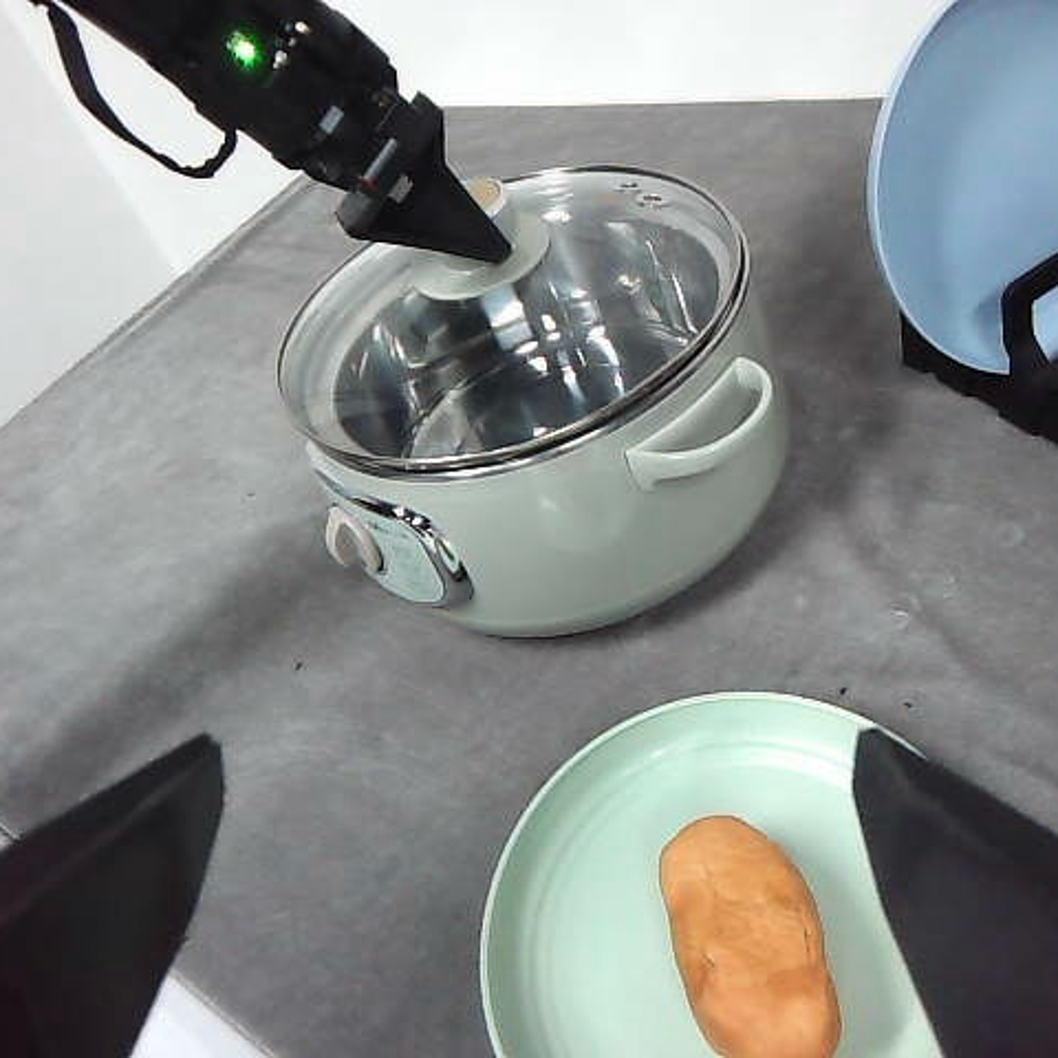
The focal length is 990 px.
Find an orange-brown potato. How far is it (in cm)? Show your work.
Location: (748, 937)
Endpoints: (674, 959), (820, 925)
Size in the image = sqrt((820 - 674)^2 + (959 - 925)^2) = 150 px
Actual size ≈ 5.1 cm
Distance from the camera = focal length * actual size / size in the image = 990 * 5.1 / 150 = 33.7 cm
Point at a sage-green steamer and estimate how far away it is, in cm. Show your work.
Location: (565, 508)
Endpoints: (483, 180), (583, 632)
Size in the image = sqrt((583 - 483)^2 + (632 - 180)^2) = 463 px
Actual size ≈ 22.1 cm
Distance from the camera = focal length * actual size / size in the image = 990 * 22.1 / 463 = 47.3 cm
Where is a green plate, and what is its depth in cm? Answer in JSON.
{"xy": [574, 882], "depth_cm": 42.0}
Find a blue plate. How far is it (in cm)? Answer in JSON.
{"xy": [1026, 135], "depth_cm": 50.9}
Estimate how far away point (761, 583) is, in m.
0.508
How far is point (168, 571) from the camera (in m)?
0.667
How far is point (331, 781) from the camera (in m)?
0.507
